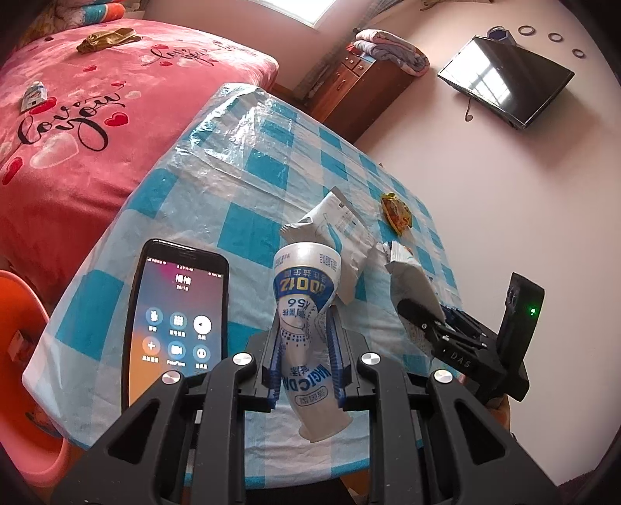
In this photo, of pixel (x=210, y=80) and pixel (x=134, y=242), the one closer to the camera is pixel (x=134, y=242).
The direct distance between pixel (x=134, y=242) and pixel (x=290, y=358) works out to 13.3 centimetres.
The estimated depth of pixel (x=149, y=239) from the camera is 14.1 centimetres.
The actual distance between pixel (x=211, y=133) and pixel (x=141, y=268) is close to 19.2 centimetres.
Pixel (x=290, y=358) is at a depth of 9.6 centimetres.
